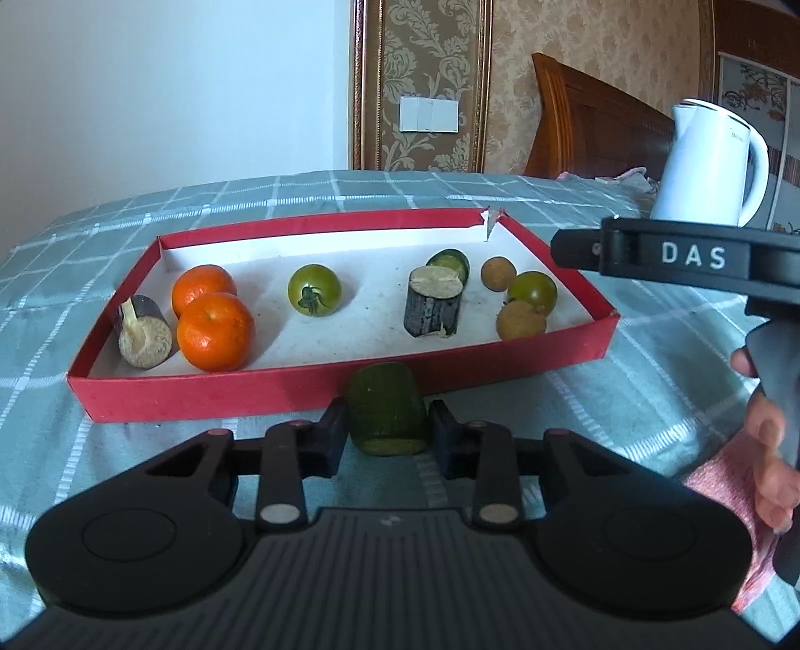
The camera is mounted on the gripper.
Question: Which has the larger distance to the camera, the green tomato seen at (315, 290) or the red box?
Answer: The green tomato

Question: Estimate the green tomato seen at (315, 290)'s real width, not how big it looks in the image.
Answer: Around 0.033 m

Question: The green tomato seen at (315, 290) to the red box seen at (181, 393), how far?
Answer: Around 0.101 m

